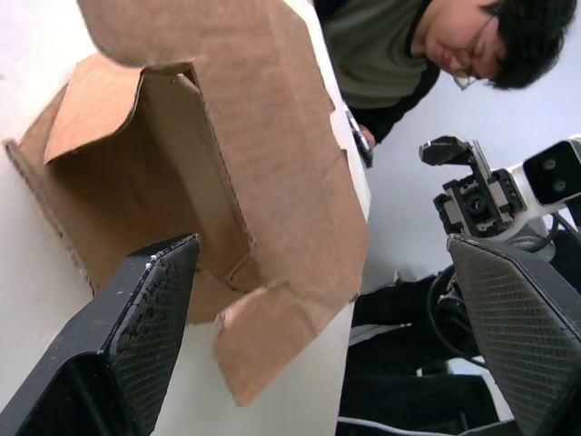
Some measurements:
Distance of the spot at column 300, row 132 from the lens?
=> 4.8 in.
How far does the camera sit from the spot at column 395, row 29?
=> 33.5 in.
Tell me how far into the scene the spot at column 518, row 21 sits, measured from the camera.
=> 28.2 in.
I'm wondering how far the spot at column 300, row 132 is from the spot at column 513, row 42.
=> 33.3 in.
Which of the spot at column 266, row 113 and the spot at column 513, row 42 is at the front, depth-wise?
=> The spot at column 266, row 113.
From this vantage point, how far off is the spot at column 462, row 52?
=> 31.5 in.
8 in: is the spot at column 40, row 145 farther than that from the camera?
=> No.
